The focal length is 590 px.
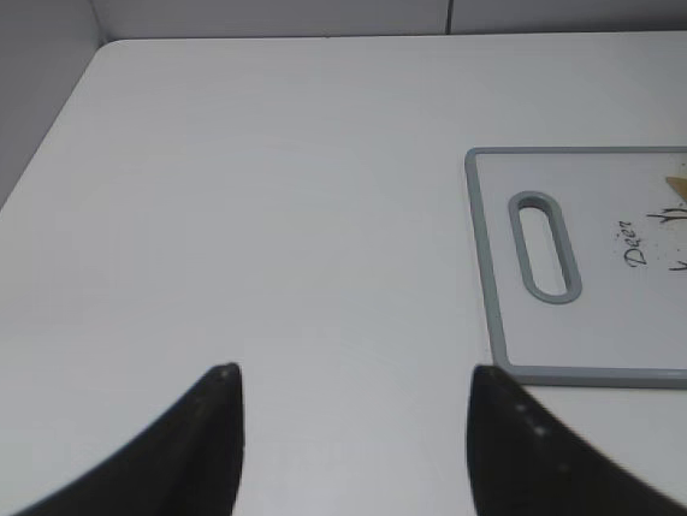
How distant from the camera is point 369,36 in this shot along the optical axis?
26.24 inches

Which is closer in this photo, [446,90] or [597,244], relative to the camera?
[597,244]

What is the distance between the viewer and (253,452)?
0.35 m

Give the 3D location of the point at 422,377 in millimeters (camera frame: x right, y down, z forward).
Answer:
(51, 77, 383)

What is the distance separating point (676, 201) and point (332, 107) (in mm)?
313

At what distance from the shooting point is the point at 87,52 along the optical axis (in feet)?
2.13

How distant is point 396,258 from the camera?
45.0cm

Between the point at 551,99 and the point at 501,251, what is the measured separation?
0.21 m

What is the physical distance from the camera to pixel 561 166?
50.1 centimetres

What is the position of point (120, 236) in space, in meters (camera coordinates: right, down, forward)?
(-0.179, -0.017, 0.477)

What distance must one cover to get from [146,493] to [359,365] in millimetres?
321

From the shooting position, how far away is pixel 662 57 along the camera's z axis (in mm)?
613

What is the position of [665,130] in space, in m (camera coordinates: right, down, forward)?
(0.291, -0.115, 0.535)

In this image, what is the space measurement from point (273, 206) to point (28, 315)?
0.20 meters

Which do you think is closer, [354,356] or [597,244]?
[354,356]

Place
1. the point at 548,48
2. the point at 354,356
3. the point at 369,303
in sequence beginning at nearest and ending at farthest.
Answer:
the point at 354,356
the point at 369,303
the point at 548,48

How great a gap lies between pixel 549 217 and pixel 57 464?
1.260 ft

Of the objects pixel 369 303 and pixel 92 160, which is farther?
pixel 92 160

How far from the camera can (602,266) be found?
42.9 centimetres

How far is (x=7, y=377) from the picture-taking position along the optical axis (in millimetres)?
397

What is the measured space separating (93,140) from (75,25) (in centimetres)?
15.2

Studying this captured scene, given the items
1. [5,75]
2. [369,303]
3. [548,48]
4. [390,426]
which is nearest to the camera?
[390,426]

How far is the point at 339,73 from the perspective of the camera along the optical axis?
0.62 meters
